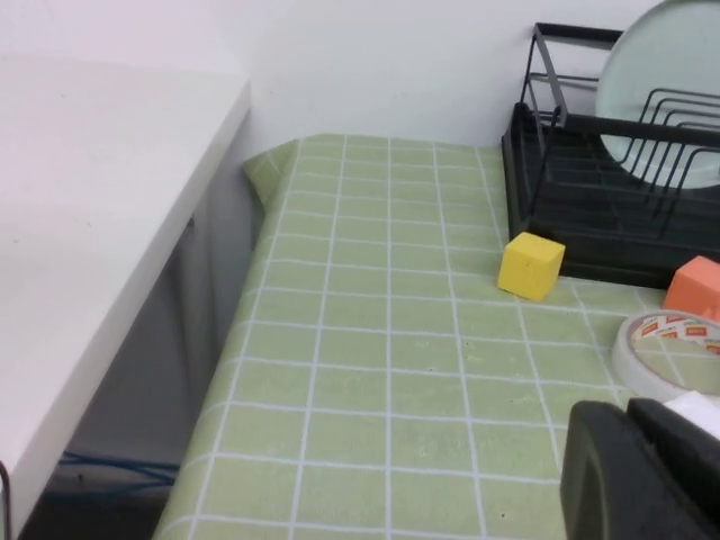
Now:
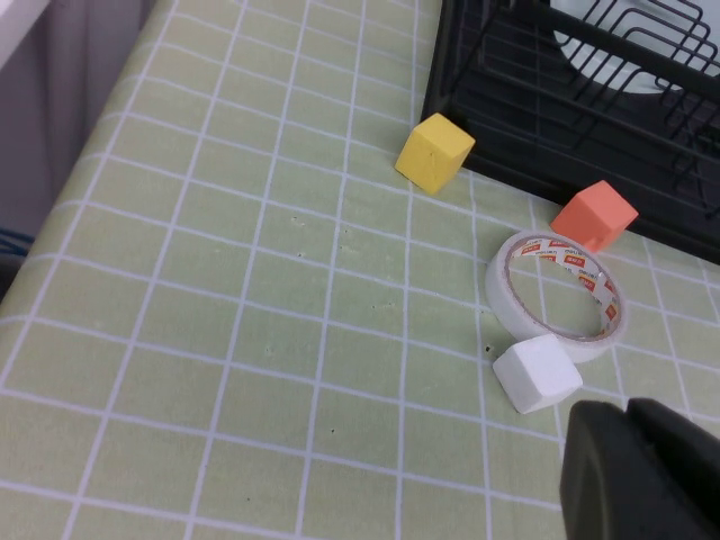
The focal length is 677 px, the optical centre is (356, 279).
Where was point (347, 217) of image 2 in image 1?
[465, 333]
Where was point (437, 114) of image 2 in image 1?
[522, 233]
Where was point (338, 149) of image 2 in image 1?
[442, 281]
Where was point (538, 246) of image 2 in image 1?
[656, 325]
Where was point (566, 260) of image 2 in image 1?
[688, 333]
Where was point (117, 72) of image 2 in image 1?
[236, 289]
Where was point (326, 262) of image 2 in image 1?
[456, 371]
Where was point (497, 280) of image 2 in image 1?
[625, 359]
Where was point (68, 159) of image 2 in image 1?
[202, 375]
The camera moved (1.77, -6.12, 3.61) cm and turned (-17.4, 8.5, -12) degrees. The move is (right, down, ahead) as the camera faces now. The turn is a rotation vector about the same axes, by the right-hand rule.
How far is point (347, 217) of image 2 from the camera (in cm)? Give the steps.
In image 1: (465, 333)
Lens distortion: small
With the camera's turn undone = (465, 333) rotated by (17.4, -8.5, 12) degrees = (373, 138)
Shift in y = 138 - 217 = -79 px
Pixels from centre = 138 - 279 = -141 px
Depth = (focal length × move down - pixels from centre × move ahead) / shift = (677 × (-6.12) - (-141) × 3.61) / (-79) = (-4143.24 - (-509.01)) / (-79) = -3634.23 / (-79) = 46.0 cm
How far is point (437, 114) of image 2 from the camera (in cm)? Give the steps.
In image 1: (522, 233)
Lens distortion: small
With the camera's turn undone = (522, 233) rotated by (17.4, -8.5, 12) degrees = (454, 48)
Shift in y = 48 - 114 = -66 px
Pixels from centre = 48 - 279 = -231 px
Depth = (focal length × move down - pixels from centre × move ahead) / shift = (677 × (-6.12) - (-231) × 3.61) / (-66) = (-4143.24 - (-833.91)) / (-66) = -3309.33 / (-66) = 50.1 cm
